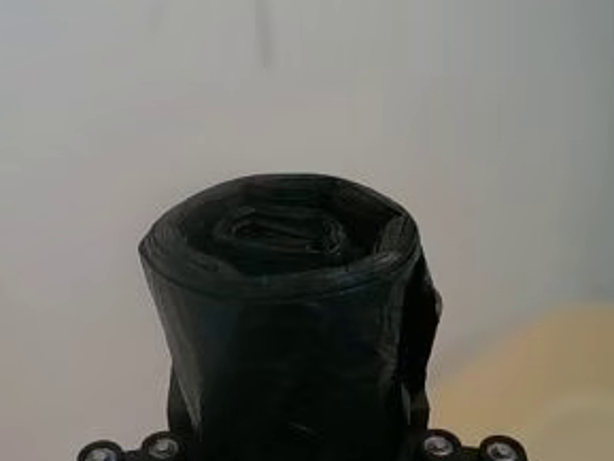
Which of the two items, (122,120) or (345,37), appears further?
(345,37)

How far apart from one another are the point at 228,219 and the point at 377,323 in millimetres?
36

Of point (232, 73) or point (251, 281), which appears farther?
point (232, 73)

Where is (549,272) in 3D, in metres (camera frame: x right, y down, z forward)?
(0.192, 0.035, 0.674)

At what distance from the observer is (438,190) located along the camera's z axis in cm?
56.7

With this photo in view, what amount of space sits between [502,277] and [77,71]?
370 mm

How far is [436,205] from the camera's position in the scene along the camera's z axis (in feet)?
1.863

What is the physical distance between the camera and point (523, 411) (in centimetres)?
61.7

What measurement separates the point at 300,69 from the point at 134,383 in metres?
0.193

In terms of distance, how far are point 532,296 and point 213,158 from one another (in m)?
0.328

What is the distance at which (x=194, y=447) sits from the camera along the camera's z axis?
159mm

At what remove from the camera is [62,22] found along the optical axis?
0.373 m

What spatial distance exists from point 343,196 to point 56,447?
0.307 m

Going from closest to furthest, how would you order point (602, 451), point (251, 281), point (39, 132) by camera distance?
point (251, 281), point (39, 132), point (602, 451)

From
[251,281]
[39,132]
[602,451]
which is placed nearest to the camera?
[251,281]

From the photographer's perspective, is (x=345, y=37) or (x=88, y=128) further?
(x=345, y=37)

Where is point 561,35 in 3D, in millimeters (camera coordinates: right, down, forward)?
(189, -144, 645)

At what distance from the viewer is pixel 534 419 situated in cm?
61.9

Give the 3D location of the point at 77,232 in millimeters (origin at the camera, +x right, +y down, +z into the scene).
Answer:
(-110, 1, 396)

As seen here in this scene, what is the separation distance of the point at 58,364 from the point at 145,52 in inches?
6.19

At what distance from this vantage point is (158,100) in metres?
0.412

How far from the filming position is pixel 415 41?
0.531 meters

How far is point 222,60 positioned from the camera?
43.3 cm
